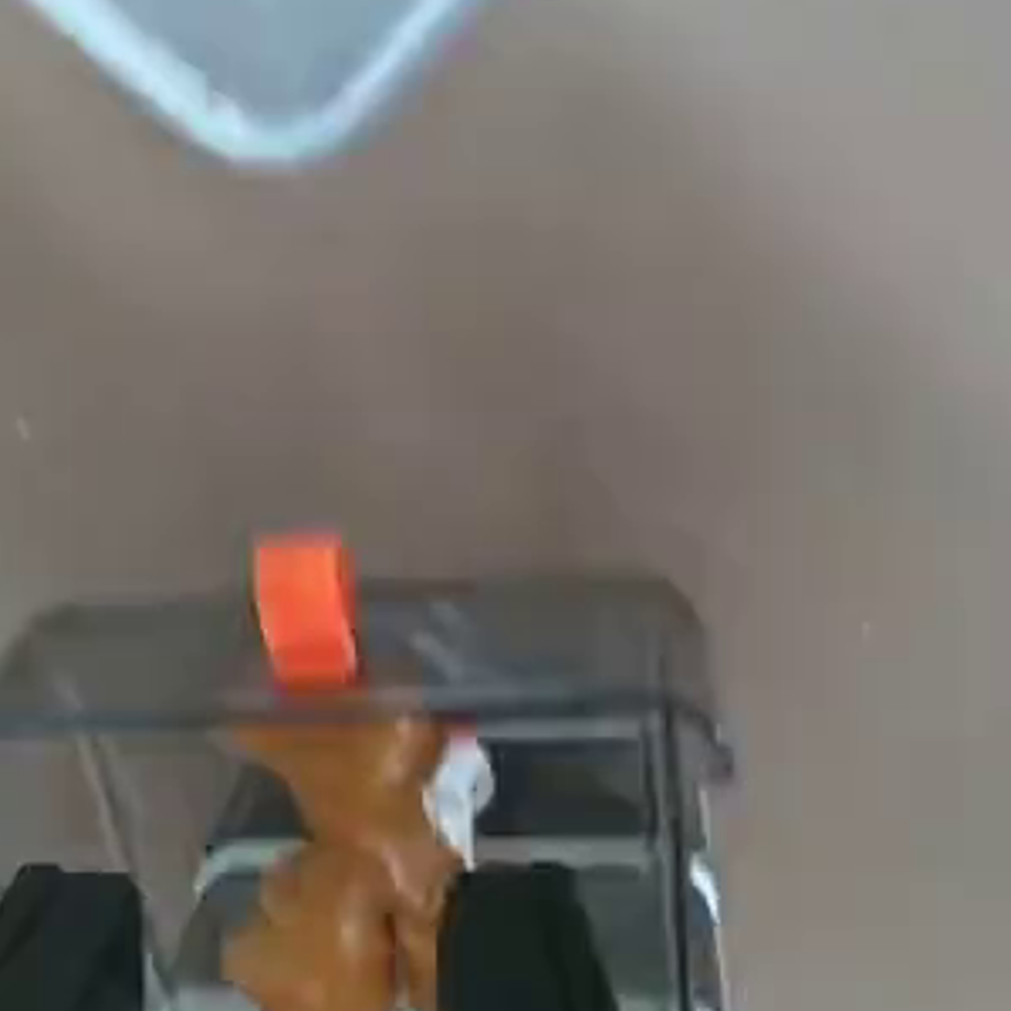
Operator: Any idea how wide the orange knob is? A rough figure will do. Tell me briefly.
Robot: That'd be about 15 millimeters.
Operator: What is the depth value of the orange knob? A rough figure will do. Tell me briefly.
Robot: That's 210 millimeters.
